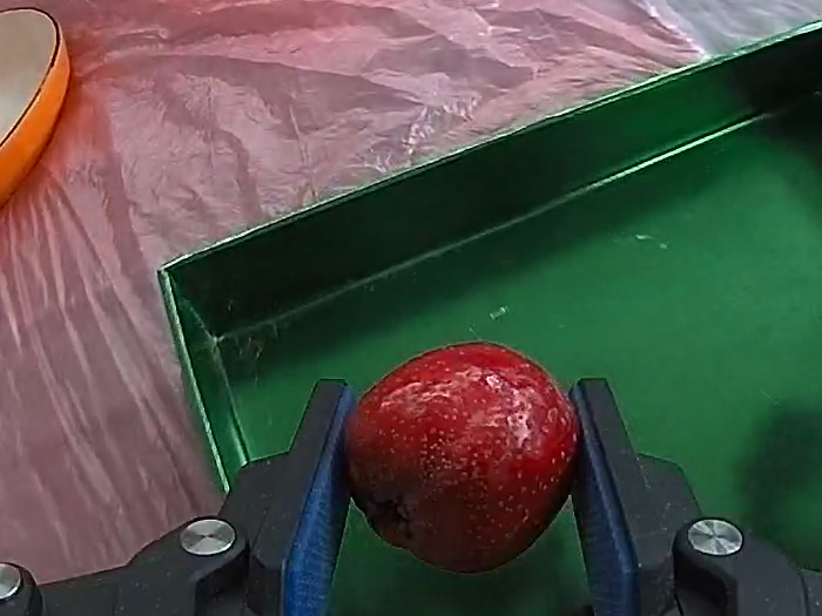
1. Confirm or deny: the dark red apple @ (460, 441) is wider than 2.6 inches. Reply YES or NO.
NO
